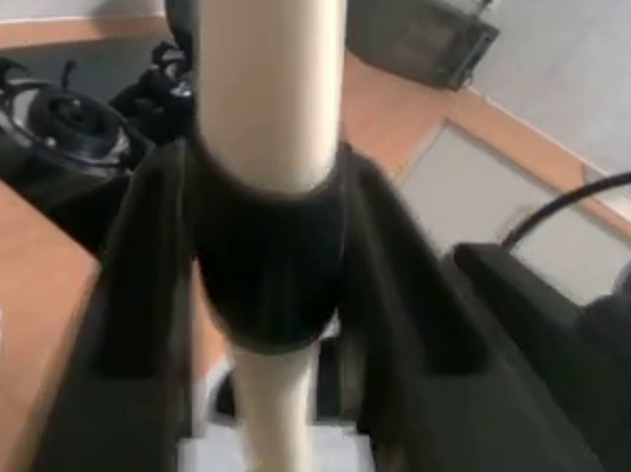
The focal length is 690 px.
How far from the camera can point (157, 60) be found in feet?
3.079

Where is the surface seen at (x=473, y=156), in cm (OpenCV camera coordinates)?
(34.0, -17.8, 158.3)

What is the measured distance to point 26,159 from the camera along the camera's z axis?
69.7 centimetres

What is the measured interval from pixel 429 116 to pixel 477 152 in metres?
0.134

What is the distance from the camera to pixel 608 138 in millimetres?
1837

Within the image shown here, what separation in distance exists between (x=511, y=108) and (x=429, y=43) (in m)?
0.298

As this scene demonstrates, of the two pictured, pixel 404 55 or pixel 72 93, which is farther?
pixel 404 55

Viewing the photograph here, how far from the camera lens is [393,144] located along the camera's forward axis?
4.495 ft

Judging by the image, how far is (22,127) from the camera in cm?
69.5

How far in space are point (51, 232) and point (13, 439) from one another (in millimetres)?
253

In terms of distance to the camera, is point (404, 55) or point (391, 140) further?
point (404, 55)

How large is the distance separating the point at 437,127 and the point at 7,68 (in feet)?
3.452

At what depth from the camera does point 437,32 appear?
1.763m

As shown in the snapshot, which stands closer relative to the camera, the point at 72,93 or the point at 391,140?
the point at 72,93

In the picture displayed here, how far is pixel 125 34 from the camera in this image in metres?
1.048

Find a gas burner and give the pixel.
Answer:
[72,127]

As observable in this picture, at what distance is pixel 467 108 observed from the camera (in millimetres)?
1772

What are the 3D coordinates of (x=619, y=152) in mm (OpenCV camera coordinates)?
(742, -211, 1828)
